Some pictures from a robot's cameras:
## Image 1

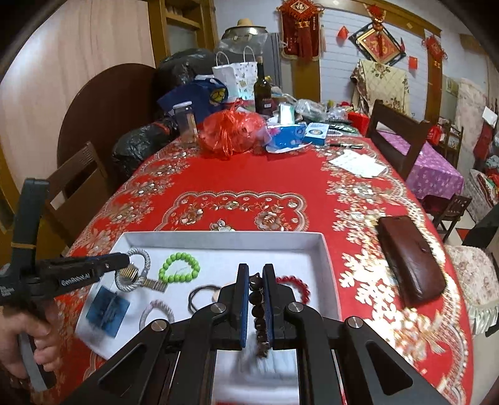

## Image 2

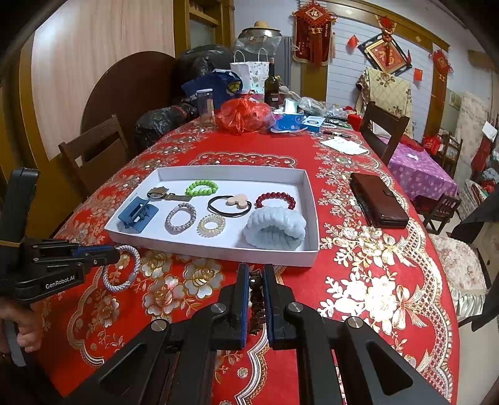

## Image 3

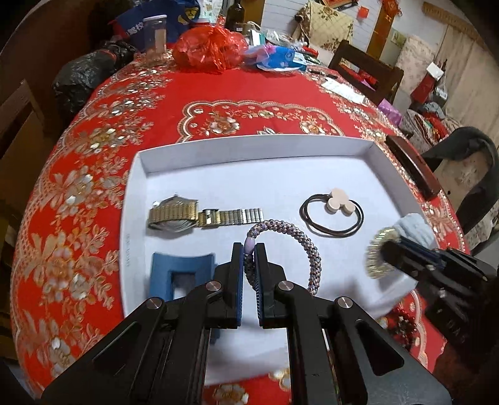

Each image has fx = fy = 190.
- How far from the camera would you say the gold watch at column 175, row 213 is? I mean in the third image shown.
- The depth of the gold watch at column 175, row 213 is 16cm.
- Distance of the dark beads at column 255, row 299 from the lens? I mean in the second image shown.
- The depth of the dark beads at column 255, row 299 is 12cm.
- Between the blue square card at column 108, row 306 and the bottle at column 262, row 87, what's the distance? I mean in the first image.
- The 3D distance between the blue square card at column 108, row 306 and the bottle at column 262, row 87 comes to 86cm.
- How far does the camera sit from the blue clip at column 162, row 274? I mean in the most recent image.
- The distance between the lens and the blue clip at column 162, row 274 is 12cm.
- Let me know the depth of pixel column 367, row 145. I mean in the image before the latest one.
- The range from the camera to pixel column 367, row 145 is 61cm.
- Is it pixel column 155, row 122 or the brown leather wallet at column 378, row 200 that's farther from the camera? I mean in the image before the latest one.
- Measured from the camera, the farther of pixel column 155, row 122 and the brown leather wallet at column 378, row 200 is pixel column 155, row 122.
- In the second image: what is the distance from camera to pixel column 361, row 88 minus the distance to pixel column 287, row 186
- Depth-wise, pixel column 361, row 88 exceeds pixel column 287, row 186 by 140cm.
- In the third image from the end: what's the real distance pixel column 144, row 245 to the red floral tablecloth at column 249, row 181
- The Euclidean distance from pixel column 144, row 245 to the red floral tablecloth at column 249, row 181 measures 26cm.
